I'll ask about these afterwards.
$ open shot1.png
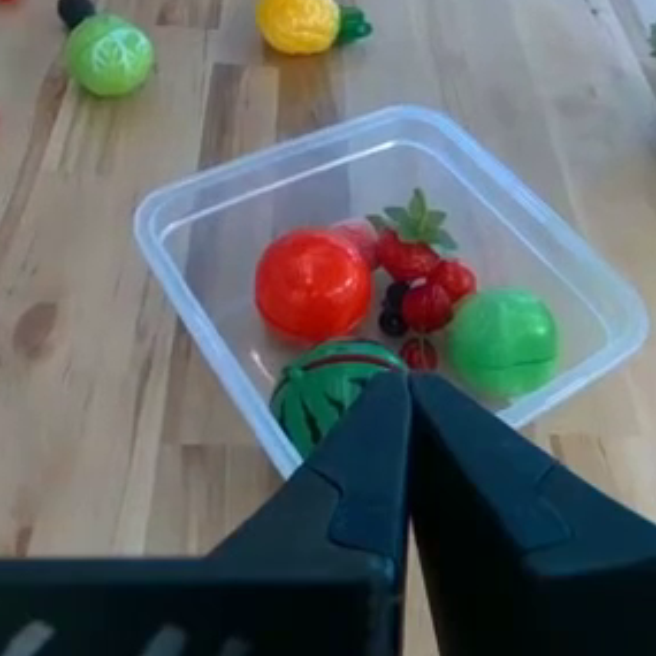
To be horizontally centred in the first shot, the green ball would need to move left.
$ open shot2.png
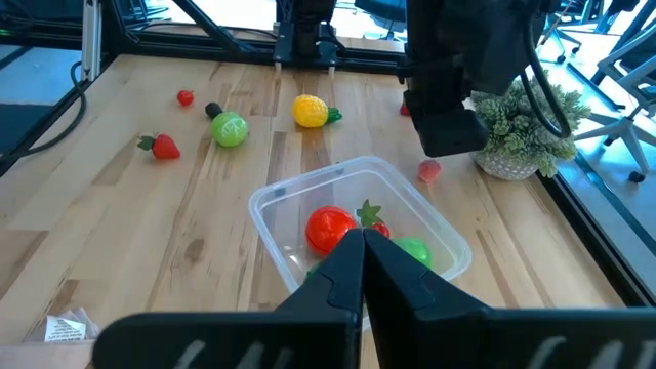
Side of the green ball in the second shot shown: left.
